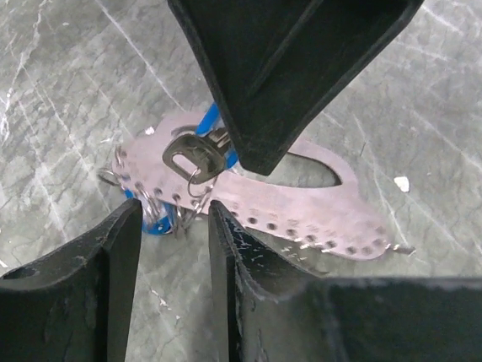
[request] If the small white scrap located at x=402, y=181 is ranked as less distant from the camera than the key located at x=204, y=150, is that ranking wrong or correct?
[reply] wrong
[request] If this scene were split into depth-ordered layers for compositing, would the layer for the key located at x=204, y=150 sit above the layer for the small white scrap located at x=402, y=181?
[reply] yes
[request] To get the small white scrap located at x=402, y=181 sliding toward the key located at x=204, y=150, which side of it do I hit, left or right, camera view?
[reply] right
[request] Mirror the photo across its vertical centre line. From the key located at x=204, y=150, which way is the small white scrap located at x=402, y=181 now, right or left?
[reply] left
